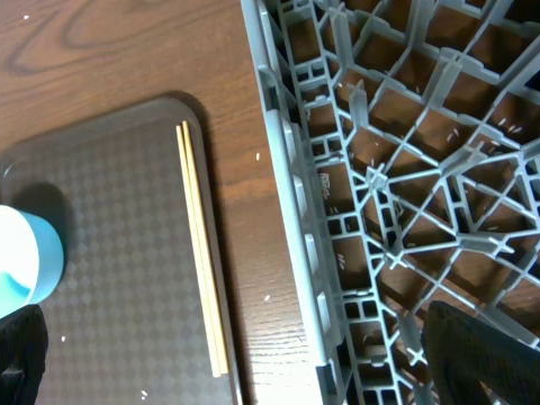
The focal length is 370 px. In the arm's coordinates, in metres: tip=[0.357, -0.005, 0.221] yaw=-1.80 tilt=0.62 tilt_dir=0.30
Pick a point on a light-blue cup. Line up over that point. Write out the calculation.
Light-blue cup: at (11, 248)
Going straight down, the gripper lands at: (316, 279)
Gap right in the image ≈ -0.363 m
Gap up in the image ≈ 0.011 m
Image right, in the arm's axes = (cos(yaw), sin(yaw)) = (cos(-1.80), sin(-1.80)) = (-0.227, -0.974)
Image up, in the arm's axes = (-sin(yaw), cos(yaw)) = (0.974, -0.227)
Move = gap right × image right + gap up × image up = -0.363 × (-0.227, -0.974) + 0.011 × (0.974, -0.227) = (0.093, 0.351) m
New position = tip + move = (0.357, -0.005) + (0.093, 0.351) = (0.450, 0.346) m
Length of the move = √(0.093² + 0.351²) = 0.363 m
Lined up before moving (within 0.02 m)? 0.363 ≥ 0.02, so no
